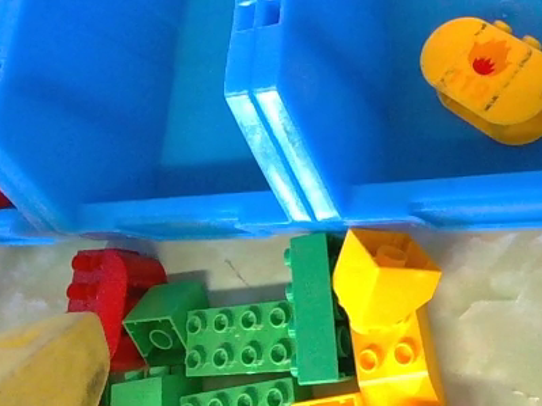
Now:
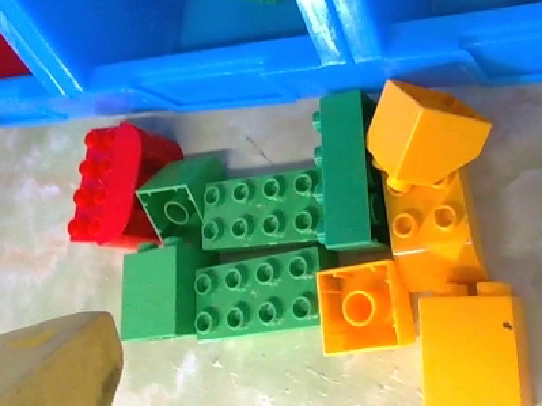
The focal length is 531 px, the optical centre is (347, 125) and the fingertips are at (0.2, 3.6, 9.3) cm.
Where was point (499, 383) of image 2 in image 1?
out of view
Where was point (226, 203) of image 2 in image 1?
[207, 332]
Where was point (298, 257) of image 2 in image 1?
[274, 389]
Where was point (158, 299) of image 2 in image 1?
out of view
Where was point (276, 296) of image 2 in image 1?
out of view
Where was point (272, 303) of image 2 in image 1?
out of view
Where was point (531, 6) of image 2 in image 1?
[471, 176]
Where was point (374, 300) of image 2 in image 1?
out of view
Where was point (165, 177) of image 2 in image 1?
[149, 305]
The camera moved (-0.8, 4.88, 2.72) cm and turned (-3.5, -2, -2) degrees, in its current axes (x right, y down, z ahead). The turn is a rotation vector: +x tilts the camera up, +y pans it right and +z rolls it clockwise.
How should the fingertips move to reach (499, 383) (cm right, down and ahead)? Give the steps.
Same point in image 1: out of view, so can't triangulate
Depth ≈ 16.8 cm
Right of the camera ≈ 4.9 cm
Down from the camera ≈ 8.3 cm
From the fingertips = (right, down, depth) − fingertips = (4.9, 8.3, 16.8) − (0.2, 3.6, 9.3) = (4.7, 4.7, 7.5) cm
If I closed now, would that point be between the fingertips? no
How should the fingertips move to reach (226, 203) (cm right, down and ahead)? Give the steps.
Same point in image 1: (207, 332)
Lens distortion: small
Without the rotation = (207, 332) rotated by (3.5, 2, 2) degrees = (223, 289)
Shift in y = 289 − 203 = 86 px
Pixels from centre = 289 − 125 = 164 px
Depth = (focal length × move down − pixels from centre × move ahead) ÷ shift = (531 × 4.88 − 164 × 2.72) ÷ 86 = (2591.28 − 446.08) ÷ 86 = 2145.2 ÷ 86 = 24.9 cm
Right of the camera = (x − centre x) × depth ÷ focal length = (226 − 347) × 24.9 ÷ 531 = -5.7 cm
Down from the camera = (y − centre y) × depth ÷ focal length = (203 − 125) × 24.9 ÷ 531 = 3.7 cm
From the fingertips = (right, down, depth) − fingertips = (-5.7, 3.7, 24.9) − (0.2, 3.6, 9.3) = (-5.9, 0.1, 15.6) cm
If I closed now, would that point be between the fingertips? no
